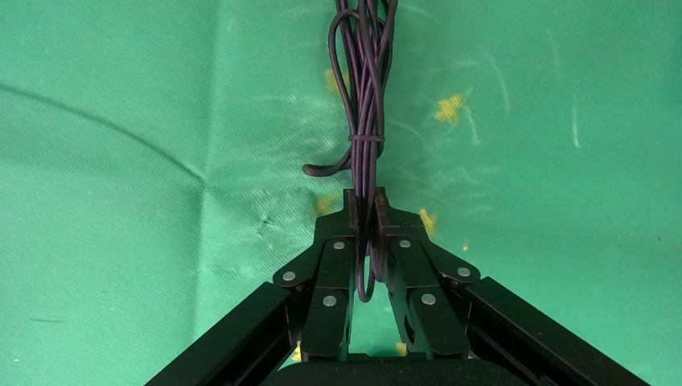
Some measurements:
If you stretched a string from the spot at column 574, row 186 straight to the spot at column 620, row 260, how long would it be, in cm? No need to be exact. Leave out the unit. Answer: 6
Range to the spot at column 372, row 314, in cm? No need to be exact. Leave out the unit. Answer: 19
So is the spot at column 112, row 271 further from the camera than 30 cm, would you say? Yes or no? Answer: no
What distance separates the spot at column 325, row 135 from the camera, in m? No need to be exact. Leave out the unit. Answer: 0.16
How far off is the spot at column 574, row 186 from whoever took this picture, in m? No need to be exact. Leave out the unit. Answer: 0.19
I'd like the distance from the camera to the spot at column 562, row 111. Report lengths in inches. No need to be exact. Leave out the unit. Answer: 7
